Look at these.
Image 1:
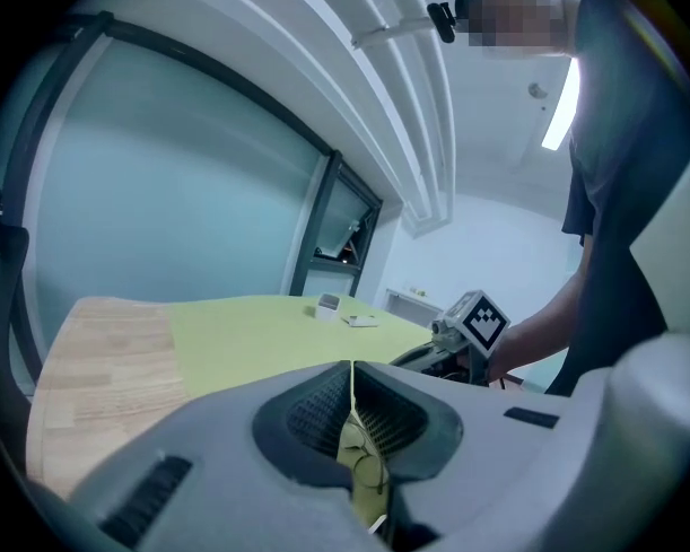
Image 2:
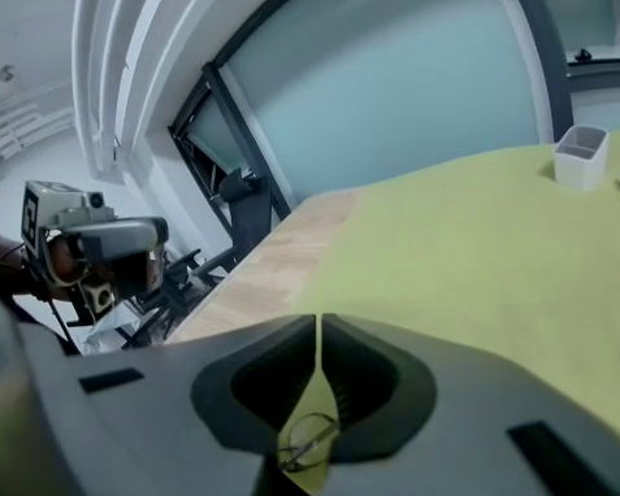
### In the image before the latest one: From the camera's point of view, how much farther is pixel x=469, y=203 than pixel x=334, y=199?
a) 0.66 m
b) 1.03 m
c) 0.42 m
a

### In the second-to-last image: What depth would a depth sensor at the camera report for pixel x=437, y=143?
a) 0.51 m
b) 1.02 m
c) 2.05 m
c

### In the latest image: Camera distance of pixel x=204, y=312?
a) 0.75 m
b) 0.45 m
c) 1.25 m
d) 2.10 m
b

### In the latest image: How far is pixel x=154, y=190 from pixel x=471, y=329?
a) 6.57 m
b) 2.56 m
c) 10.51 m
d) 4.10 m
b

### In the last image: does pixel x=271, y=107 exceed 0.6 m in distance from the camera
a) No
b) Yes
b

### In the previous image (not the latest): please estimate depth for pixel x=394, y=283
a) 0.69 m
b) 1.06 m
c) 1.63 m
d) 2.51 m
d

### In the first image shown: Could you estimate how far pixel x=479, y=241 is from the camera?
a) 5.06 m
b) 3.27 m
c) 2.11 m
c

